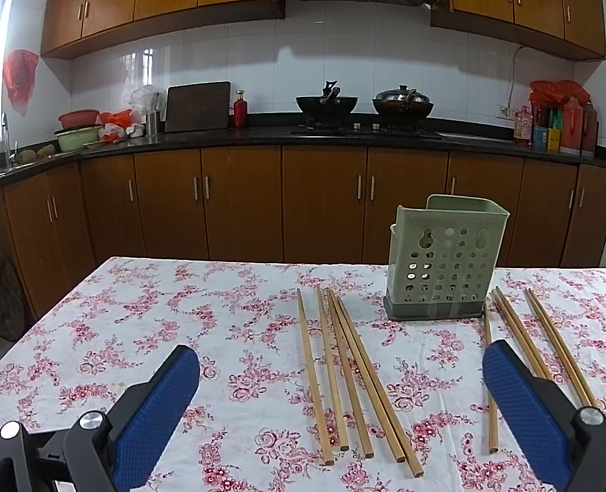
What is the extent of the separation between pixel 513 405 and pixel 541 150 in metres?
1.939

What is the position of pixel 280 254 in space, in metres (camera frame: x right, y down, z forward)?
(-0.112, 0.039, 1.685)

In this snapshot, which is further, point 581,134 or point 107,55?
point 107,55

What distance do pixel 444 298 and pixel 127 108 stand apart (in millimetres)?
2345

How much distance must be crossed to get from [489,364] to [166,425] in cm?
10.9

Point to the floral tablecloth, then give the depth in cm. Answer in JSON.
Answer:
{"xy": [243, 319], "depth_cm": 41.2}

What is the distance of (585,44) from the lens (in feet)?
4.133

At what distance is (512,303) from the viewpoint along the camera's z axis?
424 millimetres

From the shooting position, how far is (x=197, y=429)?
9.94 inches

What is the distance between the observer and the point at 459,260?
1.214ft

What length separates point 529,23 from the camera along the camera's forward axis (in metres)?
1.289

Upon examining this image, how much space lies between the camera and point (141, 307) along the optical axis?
0.431m

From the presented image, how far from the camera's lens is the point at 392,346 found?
0.359m

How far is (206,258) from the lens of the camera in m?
1.723

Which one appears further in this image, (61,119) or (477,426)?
(61,119)

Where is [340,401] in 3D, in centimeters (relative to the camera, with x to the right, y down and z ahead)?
(3.1, 14.1, 28.5)

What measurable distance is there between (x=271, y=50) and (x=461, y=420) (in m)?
2.107

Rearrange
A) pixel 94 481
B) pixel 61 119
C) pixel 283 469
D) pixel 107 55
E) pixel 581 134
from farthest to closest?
pixel 107 55 → pixel 61 119 → pixel 581 134 → pixel 283 469 → pixel 94 481
